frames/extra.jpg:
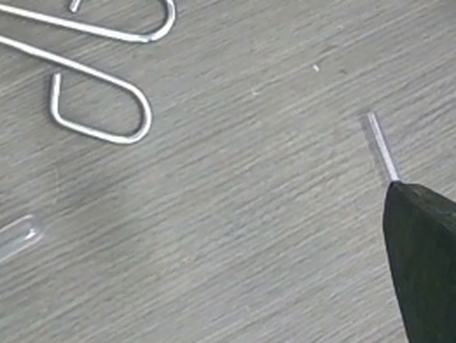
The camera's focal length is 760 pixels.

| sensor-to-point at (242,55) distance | 36.4 cm. |
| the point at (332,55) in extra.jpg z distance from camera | 37.8 cm. |
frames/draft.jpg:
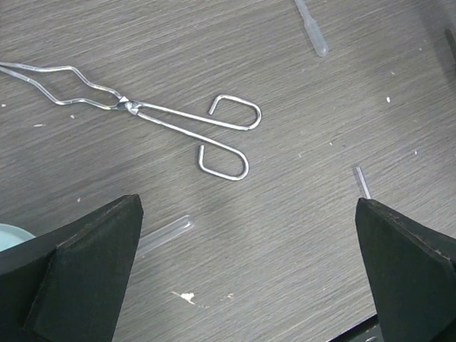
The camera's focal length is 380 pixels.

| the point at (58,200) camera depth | 33.2 cm. |
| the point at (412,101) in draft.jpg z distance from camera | 38.1 cm. |
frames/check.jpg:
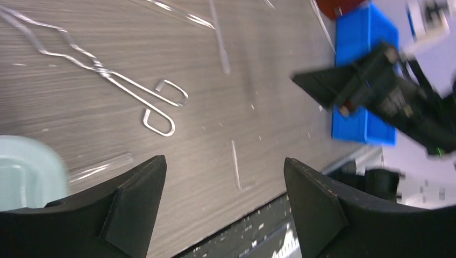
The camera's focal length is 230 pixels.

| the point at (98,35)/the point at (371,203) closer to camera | The point at (371,203). |
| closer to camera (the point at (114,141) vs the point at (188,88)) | The point at (114,141). |
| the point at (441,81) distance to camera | 63.3 cm. |
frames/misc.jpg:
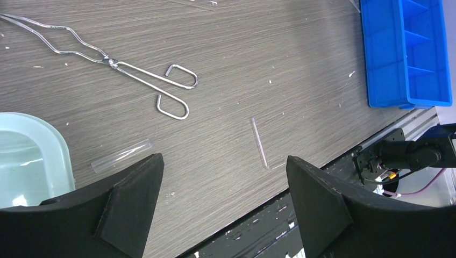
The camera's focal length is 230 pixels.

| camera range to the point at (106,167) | 29.2 cm. |
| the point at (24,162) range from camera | 25.3 cm. |
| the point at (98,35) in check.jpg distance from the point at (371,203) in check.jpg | 33.4 cm. |
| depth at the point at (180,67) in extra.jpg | 35.6 cm. |
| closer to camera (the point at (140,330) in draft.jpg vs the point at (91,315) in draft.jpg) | The point at (91,315) in draft.jpg. |
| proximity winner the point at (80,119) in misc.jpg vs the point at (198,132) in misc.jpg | The point at (80,119) in misc.jpg. |
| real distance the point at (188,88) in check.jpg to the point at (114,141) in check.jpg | 13.2 cm. |
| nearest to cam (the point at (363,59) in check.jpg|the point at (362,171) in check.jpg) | The point at (363,59) in check.jpg. |
